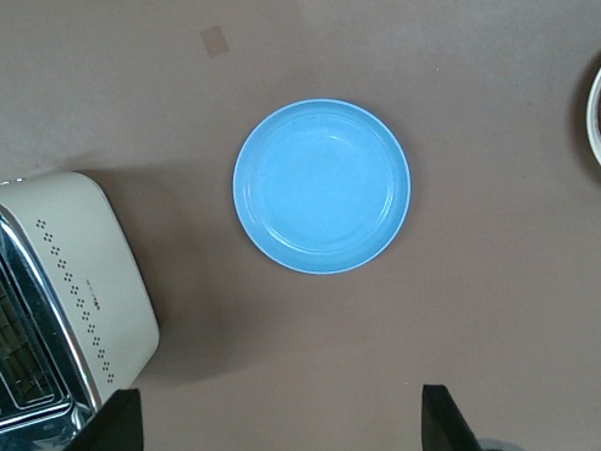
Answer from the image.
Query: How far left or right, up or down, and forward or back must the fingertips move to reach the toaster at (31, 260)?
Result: Left by 227mm; up by 6mm; forward by 228mm
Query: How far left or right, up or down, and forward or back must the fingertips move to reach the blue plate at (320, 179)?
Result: Right by 16mm; up by 73mm; forward by 387mm
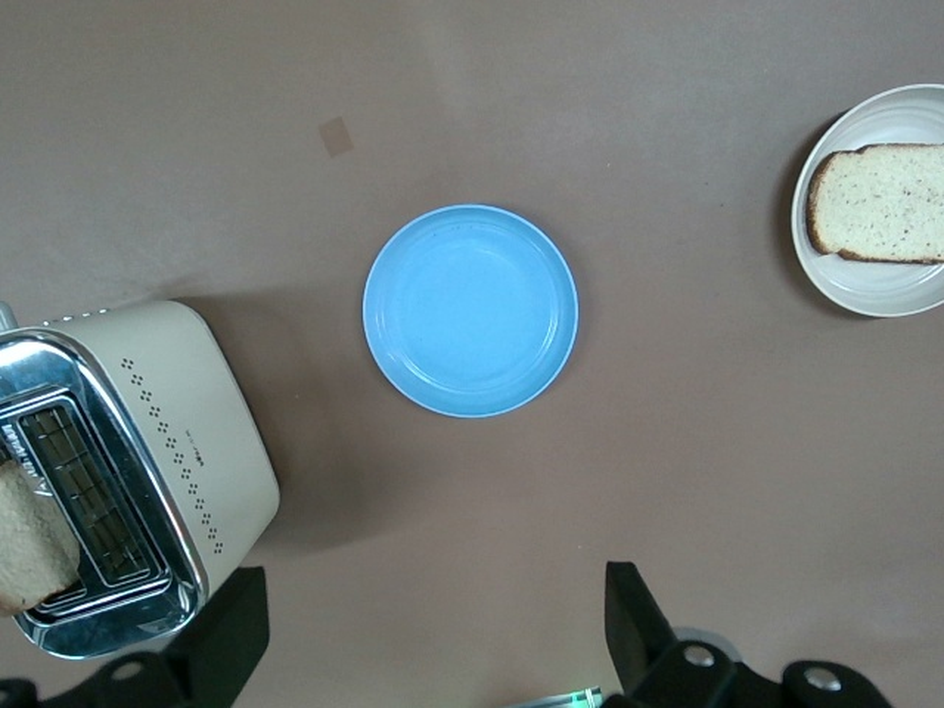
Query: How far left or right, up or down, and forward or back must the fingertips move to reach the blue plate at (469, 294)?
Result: Right by 3mm; up by 91mm; forward by 383mm
